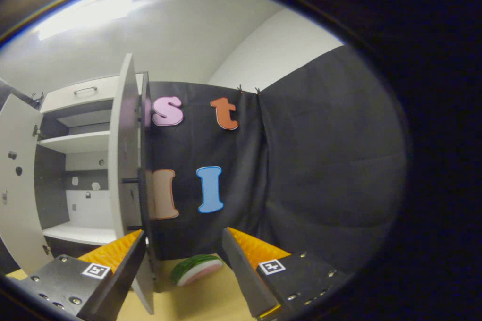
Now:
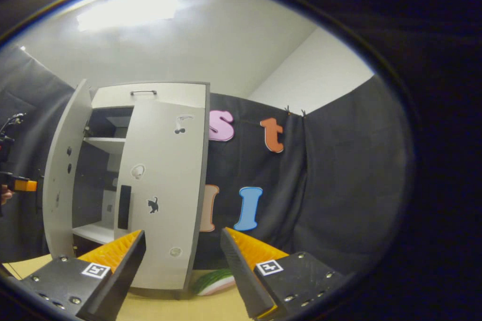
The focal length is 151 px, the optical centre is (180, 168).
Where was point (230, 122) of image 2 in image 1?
[179, 106]
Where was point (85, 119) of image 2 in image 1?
[32, 123]
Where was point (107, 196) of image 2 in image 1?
[70, 196]
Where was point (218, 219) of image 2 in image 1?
[180, 203]
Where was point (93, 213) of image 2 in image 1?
[60, 214]
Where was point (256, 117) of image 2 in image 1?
[205, 99]
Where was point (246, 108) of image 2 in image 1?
[195, 92]
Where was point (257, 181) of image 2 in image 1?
[214, 161]
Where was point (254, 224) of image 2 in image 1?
[220, 205]
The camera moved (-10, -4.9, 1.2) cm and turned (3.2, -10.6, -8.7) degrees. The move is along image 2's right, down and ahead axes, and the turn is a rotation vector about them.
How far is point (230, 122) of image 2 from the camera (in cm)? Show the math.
In image 1: (179, 106)
Lens distortion: too large to triangulate
Estimated depth ≈ 88.2 cm
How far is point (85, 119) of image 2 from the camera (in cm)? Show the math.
In image 1: (32, 123)
Lens distortion: too large to triangulate
Estimated depth ≈ 49.5 cm
